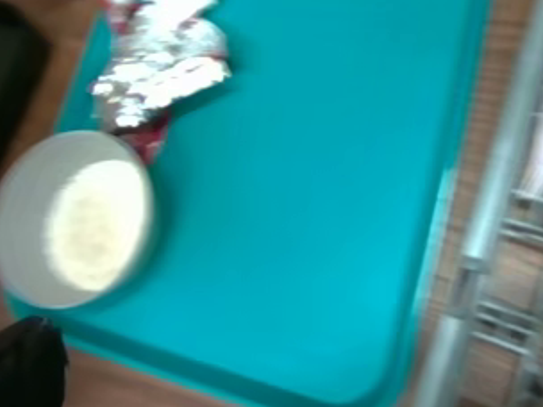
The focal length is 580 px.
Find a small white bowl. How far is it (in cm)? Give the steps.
Location: (56, 159)
Edges: (70, 132), (70, 306)
Span in the image = 306 − 132 = 174 px
Actual span ≈ 12.0 cm
Depth = focal length × actual span / span in the image = 580 × 12.0 / 174 = 40.0 cm
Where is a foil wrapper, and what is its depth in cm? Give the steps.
Location: (167, 65)
Edges: (96, 96), (214, 25)
Span in the image = √((214 − 96)² + (96 − 25)²) = 138 px
Actual span ≈ 10.2 cm
Depth = focal length × actual span / span in the image = 580 × 10.2 / 138 = 42.9 cm
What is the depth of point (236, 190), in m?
0.418
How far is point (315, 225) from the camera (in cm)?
39.8
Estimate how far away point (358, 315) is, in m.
0.375
